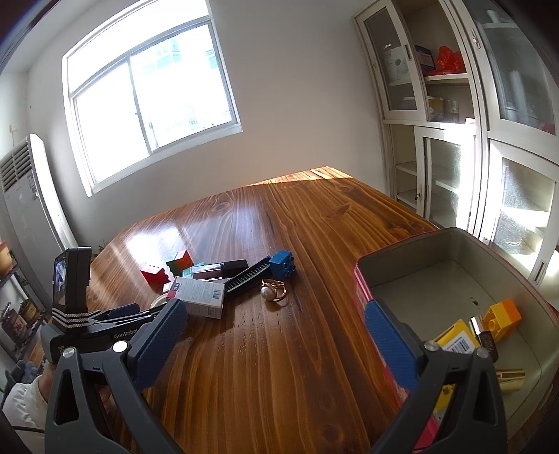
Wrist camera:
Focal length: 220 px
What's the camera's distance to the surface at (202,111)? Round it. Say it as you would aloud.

one hundred twenty centimetres

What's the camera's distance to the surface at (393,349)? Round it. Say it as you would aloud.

seven centimetres

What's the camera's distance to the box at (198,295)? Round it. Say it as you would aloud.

twenty-six centimetres

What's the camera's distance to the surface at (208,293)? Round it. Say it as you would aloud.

twenty-seven centimetres

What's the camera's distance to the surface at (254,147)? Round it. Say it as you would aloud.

one hundred twenty-six centimetres

